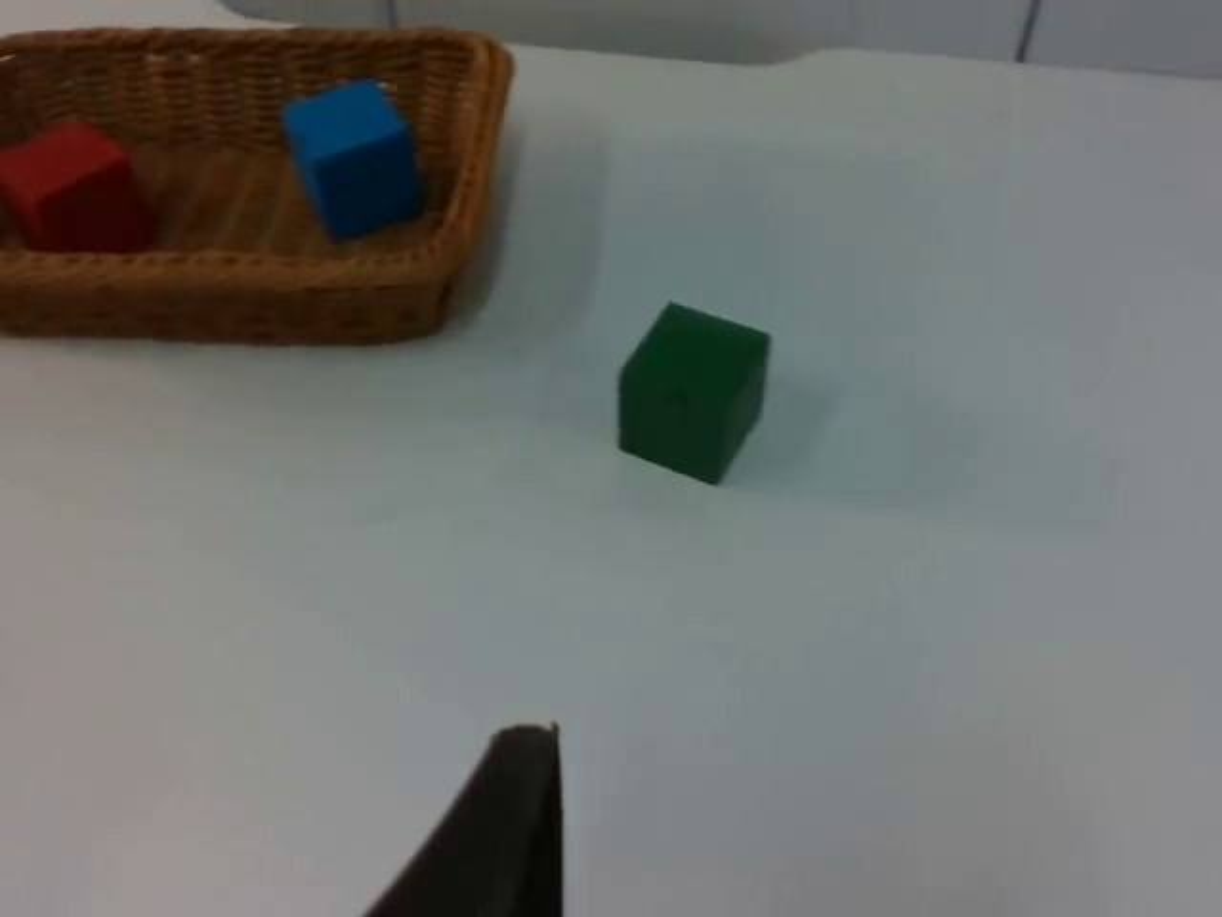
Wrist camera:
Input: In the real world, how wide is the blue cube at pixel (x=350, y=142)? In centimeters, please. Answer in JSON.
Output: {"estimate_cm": 5.7}
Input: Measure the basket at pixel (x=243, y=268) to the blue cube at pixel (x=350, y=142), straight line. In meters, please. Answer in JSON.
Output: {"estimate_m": 0.093}
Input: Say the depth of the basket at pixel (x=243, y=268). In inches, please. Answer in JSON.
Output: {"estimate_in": 19.6}
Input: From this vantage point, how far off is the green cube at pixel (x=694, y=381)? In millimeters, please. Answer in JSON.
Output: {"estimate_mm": 467}
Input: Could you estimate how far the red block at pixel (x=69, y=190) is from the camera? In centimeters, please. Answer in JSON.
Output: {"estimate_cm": 54.3}
